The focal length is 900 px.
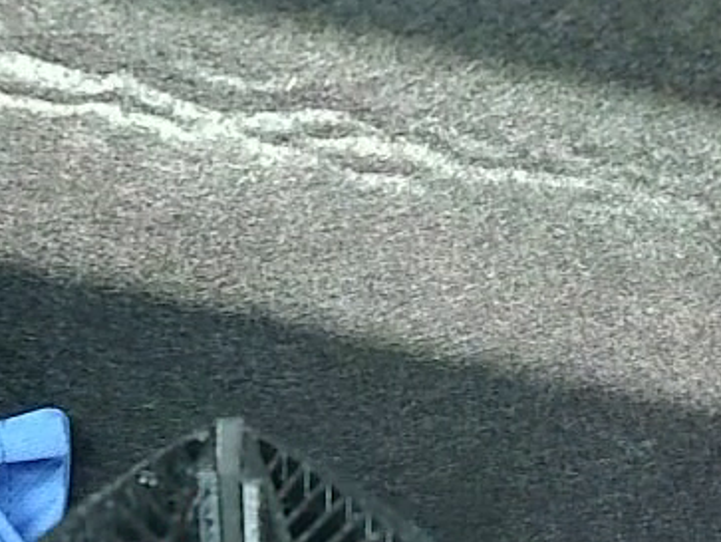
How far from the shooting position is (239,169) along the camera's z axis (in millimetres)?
196

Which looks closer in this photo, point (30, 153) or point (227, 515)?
point (227, 515)

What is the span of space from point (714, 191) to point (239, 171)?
104 mm

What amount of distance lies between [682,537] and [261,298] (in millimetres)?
120

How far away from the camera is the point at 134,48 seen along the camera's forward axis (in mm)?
188

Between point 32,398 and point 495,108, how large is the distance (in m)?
0.123

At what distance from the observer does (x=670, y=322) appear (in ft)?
0.693

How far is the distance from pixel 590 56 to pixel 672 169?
0.102 ft

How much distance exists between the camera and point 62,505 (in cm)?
20.4

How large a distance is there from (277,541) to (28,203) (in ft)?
0.383

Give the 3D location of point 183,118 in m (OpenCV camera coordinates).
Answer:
(-0.038, -0.032, 0.192)

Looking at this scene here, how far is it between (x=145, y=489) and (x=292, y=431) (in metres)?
0.098

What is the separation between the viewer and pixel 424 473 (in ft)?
0.709

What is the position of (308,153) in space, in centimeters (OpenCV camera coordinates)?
(-1.1, -2.5, 19.7)

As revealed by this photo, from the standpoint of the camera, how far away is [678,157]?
203 mm

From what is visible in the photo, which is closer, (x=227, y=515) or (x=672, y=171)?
(x=227, y=515)

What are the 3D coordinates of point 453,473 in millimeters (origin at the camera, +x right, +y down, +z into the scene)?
(23, 49, 216)

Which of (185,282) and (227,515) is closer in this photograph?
(227,515)

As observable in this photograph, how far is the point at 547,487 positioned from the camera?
8.63 inches

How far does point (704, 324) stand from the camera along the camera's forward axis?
0.212 metres

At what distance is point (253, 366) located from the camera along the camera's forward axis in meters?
0.207
